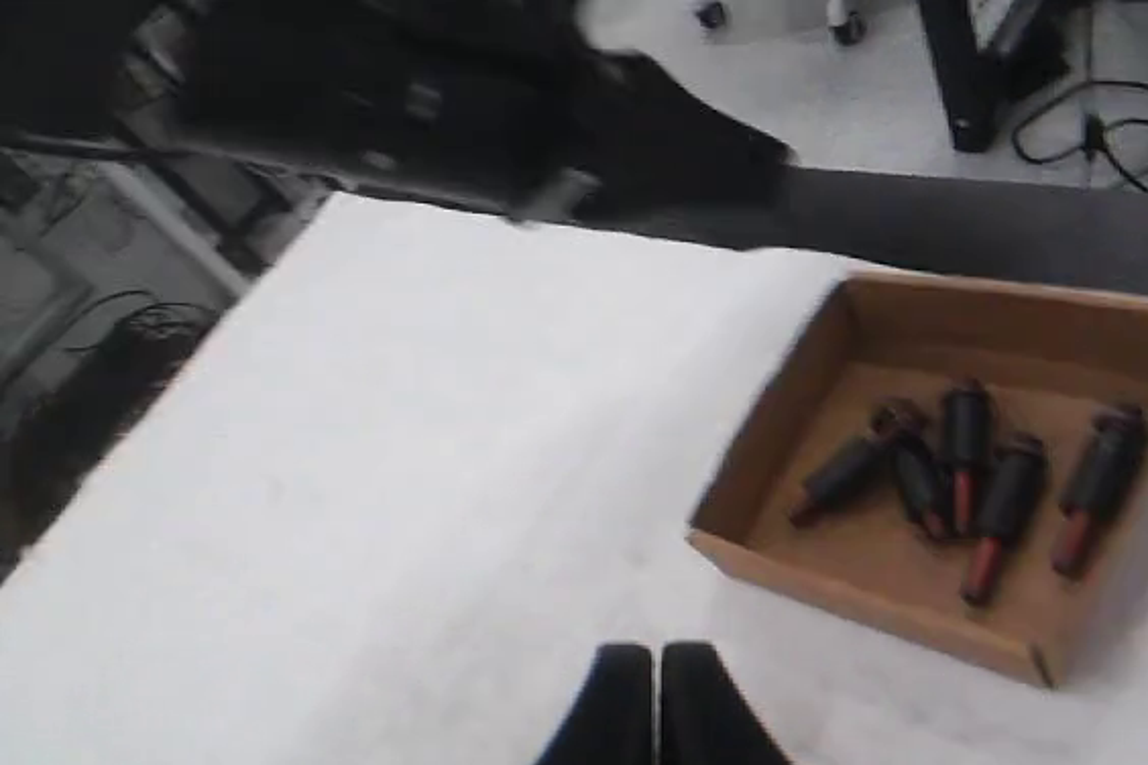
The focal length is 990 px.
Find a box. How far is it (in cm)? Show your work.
Location: (1055, 355)
Edges: (774, 375), (1136, 506)
Span in the image = √((1136 - 774)² + (506 - 375)²) = 385 px
True span ≈ 16.0 cm
Depth = focal length × true span / span in the image = 990 × 16.0 / 385 = 41.1 cm
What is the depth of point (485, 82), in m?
0.27
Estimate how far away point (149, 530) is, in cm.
66.4
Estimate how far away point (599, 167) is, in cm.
30.0
